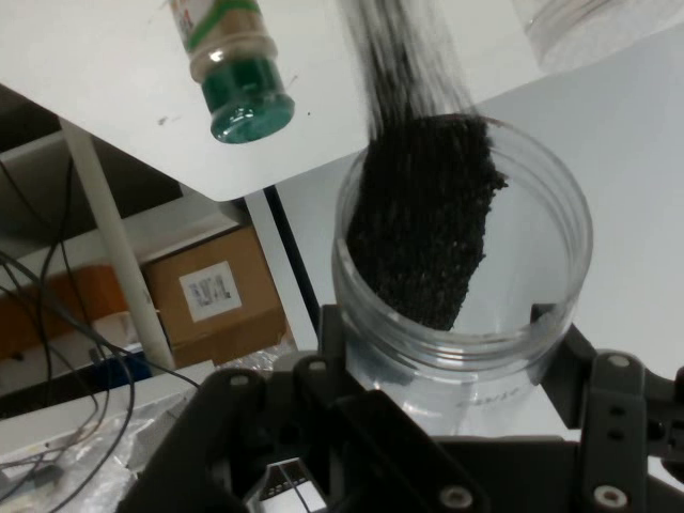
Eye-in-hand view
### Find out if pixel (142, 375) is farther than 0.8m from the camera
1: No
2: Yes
2

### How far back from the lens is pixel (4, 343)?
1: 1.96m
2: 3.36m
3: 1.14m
3

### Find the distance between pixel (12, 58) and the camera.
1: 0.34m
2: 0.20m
1

